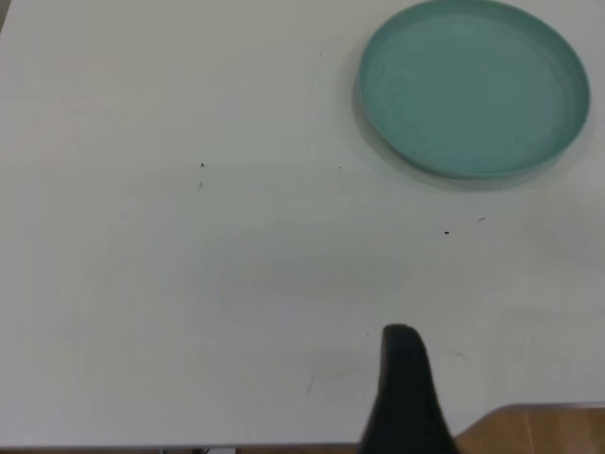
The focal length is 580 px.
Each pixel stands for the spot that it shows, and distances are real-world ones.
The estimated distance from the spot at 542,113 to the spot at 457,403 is 26.2 centimetres.
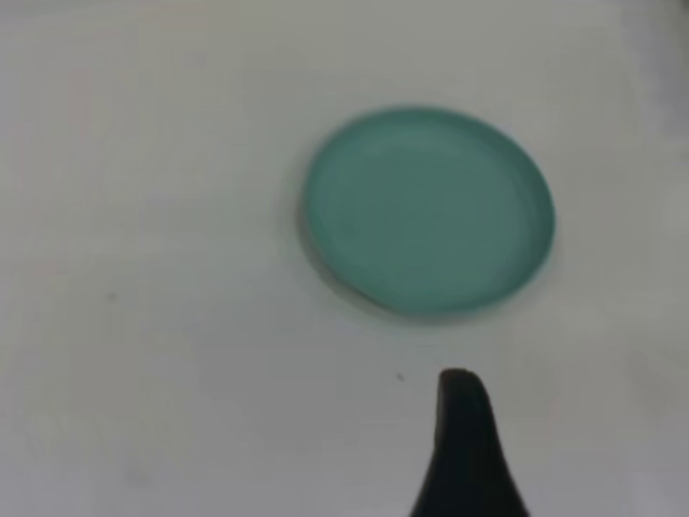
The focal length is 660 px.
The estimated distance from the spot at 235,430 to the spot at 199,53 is 32.7 centimetres.
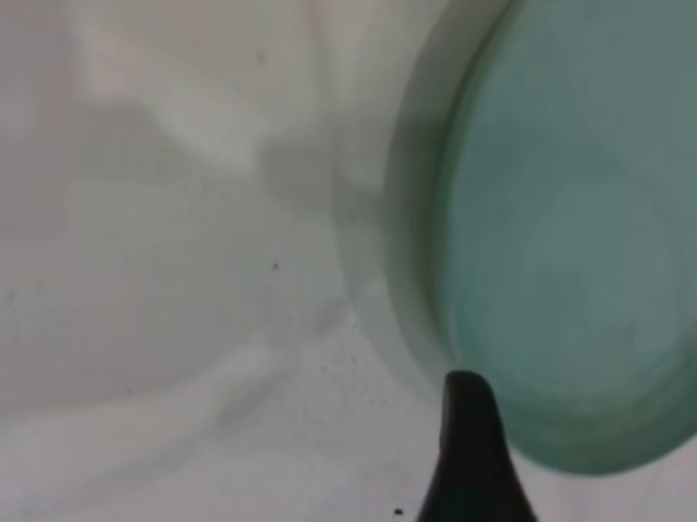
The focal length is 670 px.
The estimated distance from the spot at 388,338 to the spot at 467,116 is 7.2 centimetres.
